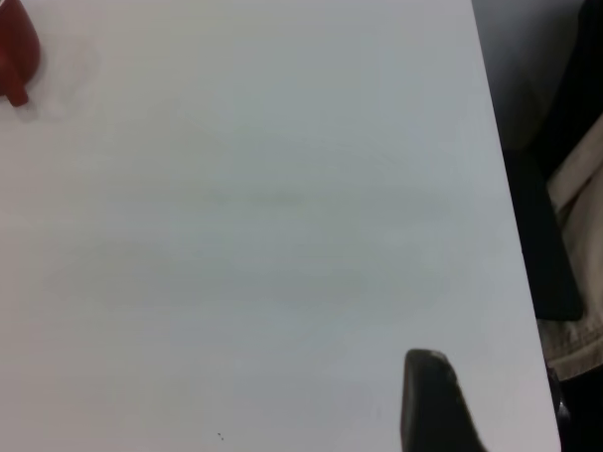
Can you tell me which is farther away, point (x=467, y=37) or the red cup at (x=4, y=44)? Tell me briefly. point (x=467, y=37)
Can you tell how far point (x=103, y=269) is from the camera in centimeters? Tell me briefly. I'd estimate 49.7 centimeters.
Compared with point (x=343, y=229), is point (x=564, y=55) closer to the camera? no
The red cup at (x=4, y=44) and point (x=243, y=375): distance in centimeters? Tell me briefly. My estimate is 35.2 centimeters.
Depth to point (x=243, y=375), please. In centimeters, please. Tell me briefly. It's 46.2 centimeters away.
Where along the depth axis is point (x=328, y=445), counting from the camera in centimeters? Tell me briefly. Around 44.2 centimeters.
please estimate depth for point (x=2, y=71)
In centimeters, please. Tell me briefly. Looks like 52.2 centimeters.
